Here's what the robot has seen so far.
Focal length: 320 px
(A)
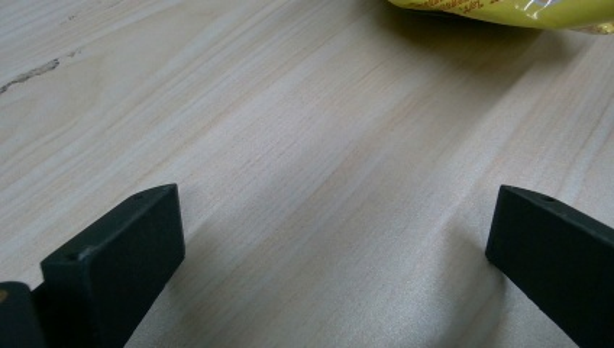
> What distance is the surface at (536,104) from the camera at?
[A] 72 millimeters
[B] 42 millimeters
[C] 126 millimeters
[C] 126 millimeters
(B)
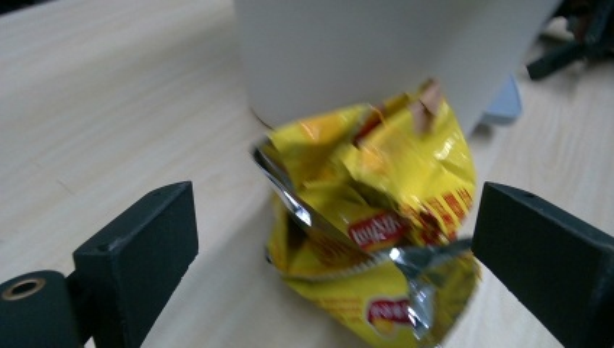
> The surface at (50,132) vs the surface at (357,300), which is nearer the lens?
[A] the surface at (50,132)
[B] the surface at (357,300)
[B] the surface at (357,300)
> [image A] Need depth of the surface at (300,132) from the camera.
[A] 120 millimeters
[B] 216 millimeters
[A] 120 millimeters
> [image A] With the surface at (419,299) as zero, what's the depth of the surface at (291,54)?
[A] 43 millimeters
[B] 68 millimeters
[A] 43 millimeters
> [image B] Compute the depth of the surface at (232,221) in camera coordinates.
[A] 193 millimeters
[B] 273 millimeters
[A] 193 millimeters
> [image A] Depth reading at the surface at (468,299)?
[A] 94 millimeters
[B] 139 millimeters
[A] 94 millimeters
